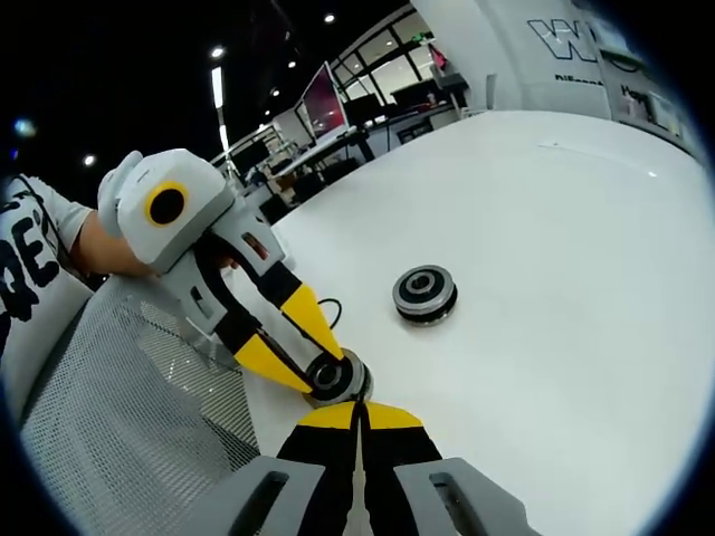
Using depth, how far is pixel (x=257, y=343) from pixel (x=327, y=319)? Round it. -> I get 8 centimetres.
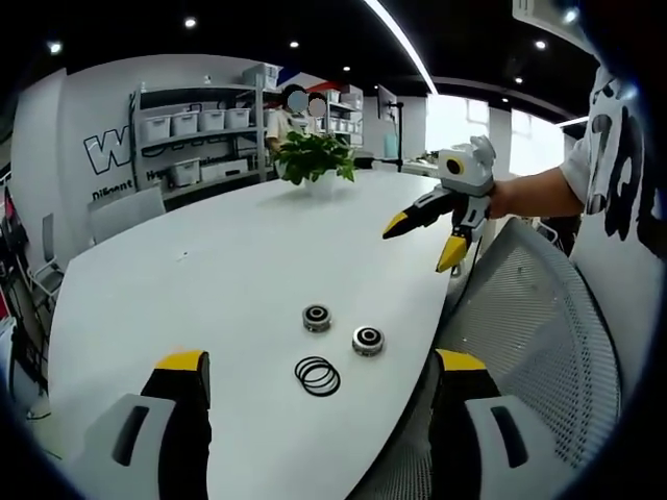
Using depth, how far is pixel (x=233, y=303) from pixel (x=347, y=133)? Round it. -> I get 456 centimetres.
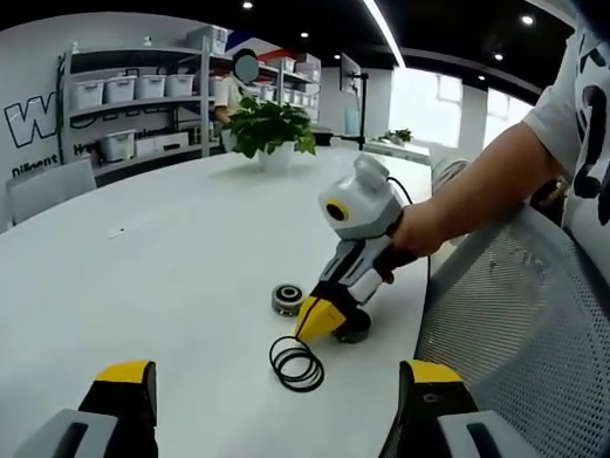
Using depth, how far is pixel (x=131, y=93) from pixel (x=129, y=221)? Round it. -> I get 193 centimetres.
